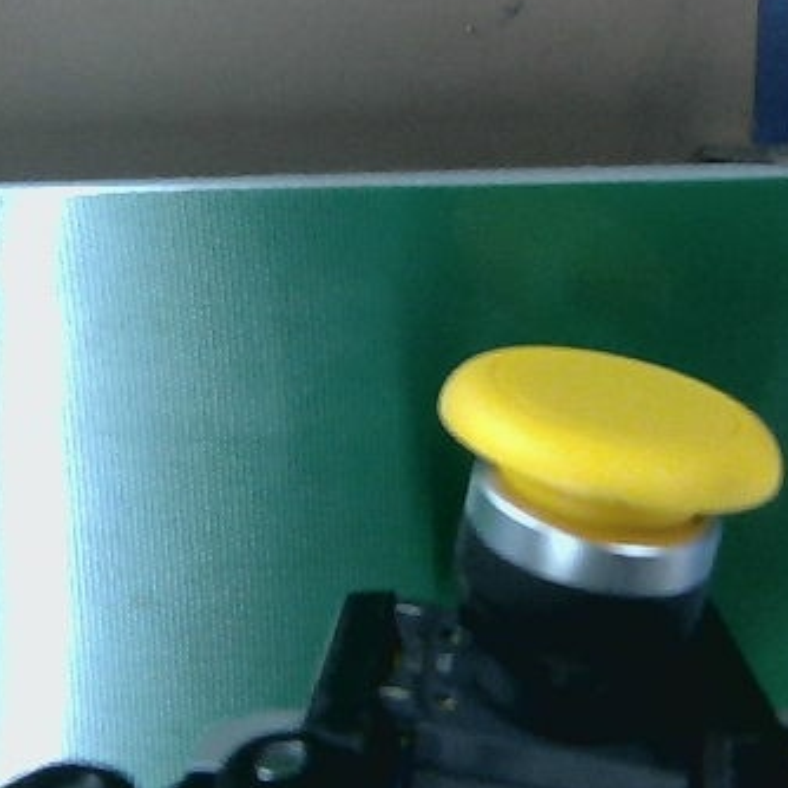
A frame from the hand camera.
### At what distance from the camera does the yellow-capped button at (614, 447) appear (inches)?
5.1in.

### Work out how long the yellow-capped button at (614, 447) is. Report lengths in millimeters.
43mm.

